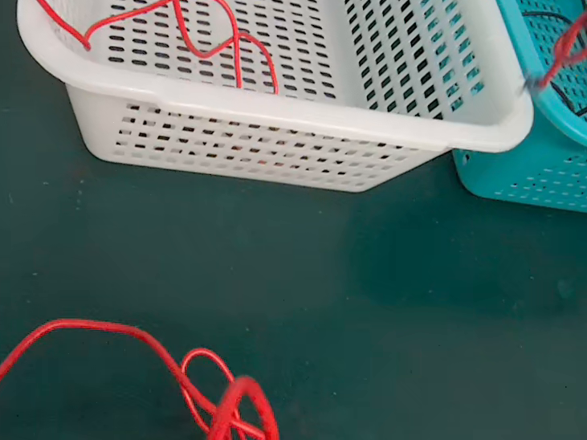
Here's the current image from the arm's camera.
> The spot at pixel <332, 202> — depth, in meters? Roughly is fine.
0.37 m.
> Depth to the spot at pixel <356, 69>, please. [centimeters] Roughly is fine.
43 cm.
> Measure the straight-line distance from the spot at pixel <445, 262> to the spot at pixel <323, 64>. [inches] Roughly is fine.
6 in.
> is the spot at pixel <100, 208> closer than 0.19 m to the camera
No.
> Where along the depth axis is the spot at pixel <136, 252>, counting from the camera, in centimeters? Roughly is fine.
30 cm.
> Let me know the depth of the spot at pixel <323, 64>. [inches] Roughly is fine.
17 in.
